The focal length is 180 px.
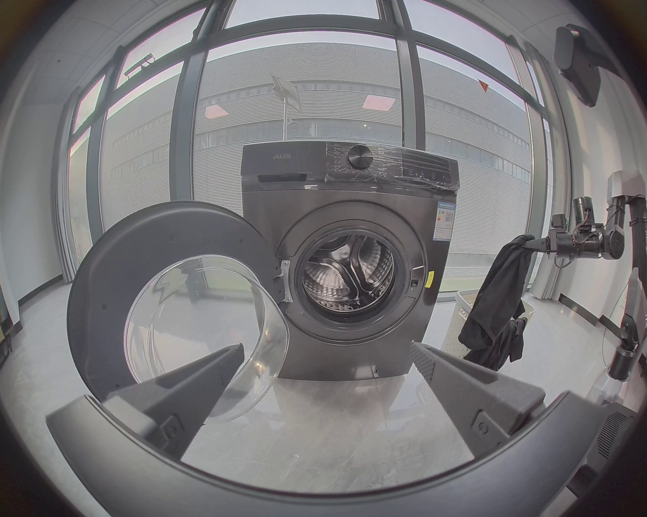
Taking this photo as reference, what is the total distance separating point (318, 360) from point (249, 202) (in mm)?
563

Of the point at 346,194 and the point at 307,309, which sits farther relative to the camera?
the point at 307,309

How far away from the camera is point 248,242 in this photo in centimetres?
32.7

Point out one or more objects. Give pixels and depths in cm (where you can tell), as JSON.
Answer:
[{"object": "open door", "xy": [175, 297]}, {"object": "washing machine", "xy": [351, 256], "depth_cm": 74.0}]

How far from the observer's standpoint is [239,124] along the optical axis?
88.8cm

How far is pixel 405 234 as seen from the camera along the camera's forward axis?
0.444 metres

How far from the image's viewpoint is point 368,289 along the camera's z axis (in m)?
0.769

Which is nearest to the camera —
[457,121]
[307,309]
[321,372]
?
[307,309]

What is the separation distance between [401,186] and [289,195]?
278 millimetres

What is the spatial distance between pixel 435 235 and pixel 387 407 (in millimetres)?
631

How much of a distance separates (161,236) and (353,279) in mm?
697

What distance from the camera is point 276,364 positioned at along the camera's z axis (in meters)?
0.315

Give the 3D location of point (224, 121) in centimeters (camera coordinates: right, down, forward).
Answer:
(-64.6, -90.1, 87.6)

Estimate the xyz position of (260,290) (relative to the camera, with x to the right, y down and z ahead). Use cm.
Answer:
(-11.6, 6.0, 31.3)

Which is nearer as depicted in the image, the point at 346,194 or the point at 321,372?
the point at 346,194

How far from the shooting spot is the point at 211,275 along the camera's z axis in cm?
25.7

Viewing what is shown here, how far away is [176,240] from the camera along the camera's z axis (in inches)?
7.93

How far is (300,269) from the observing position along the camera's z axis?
1.555 ft
